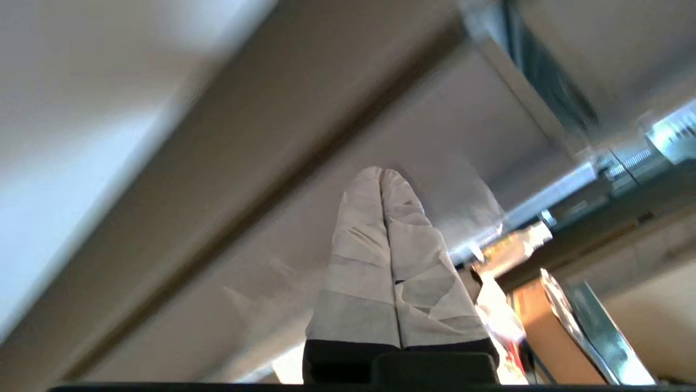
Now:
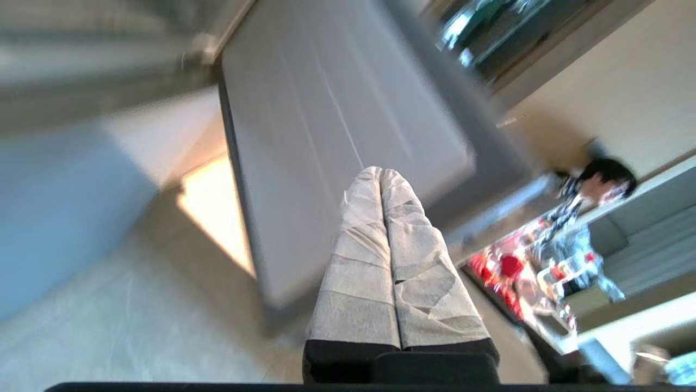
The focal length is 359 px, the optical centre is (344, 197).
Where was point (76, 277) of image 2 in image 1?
out of view
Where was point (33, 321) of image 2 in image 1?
out of view
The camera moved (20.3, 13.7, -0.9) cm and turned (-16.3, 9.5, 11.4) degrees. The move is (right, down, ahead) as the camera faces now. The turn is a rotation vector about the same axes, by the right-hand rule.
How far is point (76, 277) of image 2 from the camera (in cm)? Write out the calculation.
Match in image 1: out of view, so can't triangulate
Depth ≈ 88.2 cm
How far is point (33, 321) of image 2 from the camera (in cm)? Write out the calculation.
Match in image 1: out of view, so can't triangulate
Depth ≈ 80.3 cm
